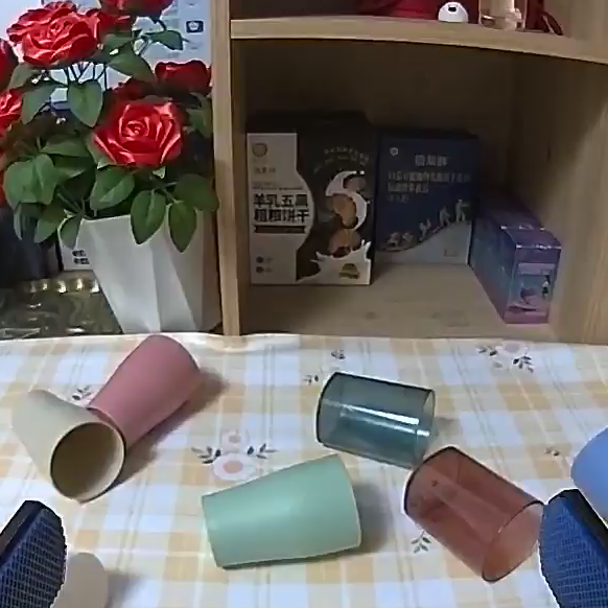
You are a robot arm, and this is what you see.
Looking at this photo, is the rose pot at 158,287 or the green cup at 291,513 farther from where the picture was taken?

Probably the rose pot.

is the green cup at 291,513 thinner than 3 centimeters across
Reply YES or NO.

NO.

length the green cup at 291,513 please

Around 10.3 centimeters, longest side.

